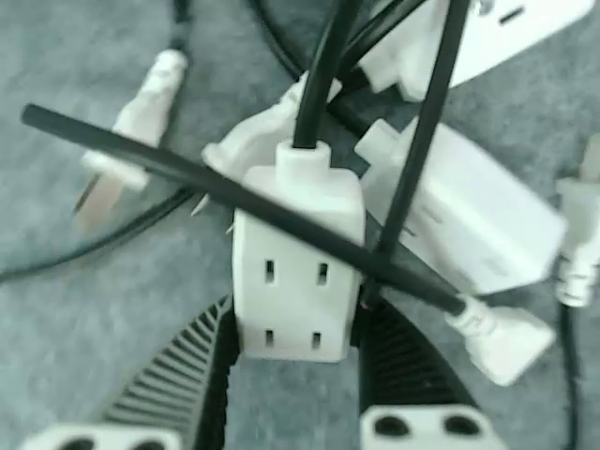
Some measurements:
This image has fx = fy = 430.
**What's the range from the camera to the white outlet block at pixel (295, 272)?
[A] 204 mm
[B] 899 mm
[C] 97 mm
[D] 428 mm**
[C]

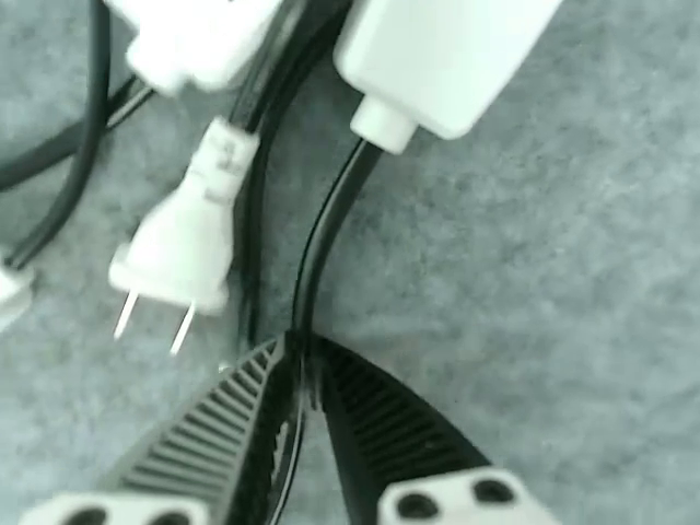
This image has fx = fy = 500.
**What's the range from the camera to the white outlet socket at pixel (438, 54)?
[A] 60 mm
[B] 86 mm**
[B]

